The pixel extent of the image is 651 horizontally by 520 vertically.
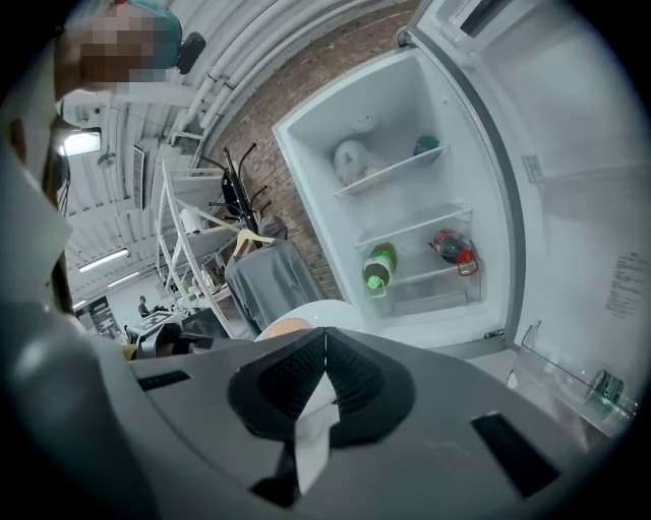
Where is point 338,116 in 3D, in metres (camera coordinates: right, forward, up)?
(0.036, 0.367, 0.431)

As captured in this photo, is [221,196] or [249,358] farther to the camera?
[221,196]

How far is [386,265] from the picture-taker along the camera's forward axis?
1.556ft

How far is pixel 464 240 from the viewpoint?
0.390m

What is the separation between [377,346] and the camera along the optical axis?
0.253 feet

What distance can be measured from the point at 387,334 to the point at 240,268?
2.337 feet

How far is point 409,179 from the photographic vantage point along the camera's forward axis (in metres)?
0.607

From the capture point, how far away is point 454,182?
0.400 metres

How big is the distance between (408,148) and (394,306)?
675 mm

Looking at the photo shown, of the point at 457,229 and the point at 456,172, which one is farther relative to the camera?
the point at 457,229

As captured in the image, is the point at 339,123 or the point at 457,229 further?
the point at 457,229

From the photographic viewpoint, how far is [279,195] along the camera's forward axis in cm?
110.6

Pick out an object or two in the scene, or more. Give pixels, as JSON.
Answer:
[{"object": "strip light", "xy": [78, 141]}]

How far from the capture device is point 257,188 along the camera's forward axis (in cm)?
117.5

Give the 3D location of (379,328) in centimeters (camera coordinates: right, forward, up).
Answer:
(20.0, 52.8, -26.5)

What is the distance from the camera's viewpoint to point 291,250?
655mm

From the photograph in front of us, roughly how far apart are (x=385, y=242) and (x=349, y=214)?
0.849 ft

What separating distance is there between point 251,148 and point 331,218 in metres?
0.610
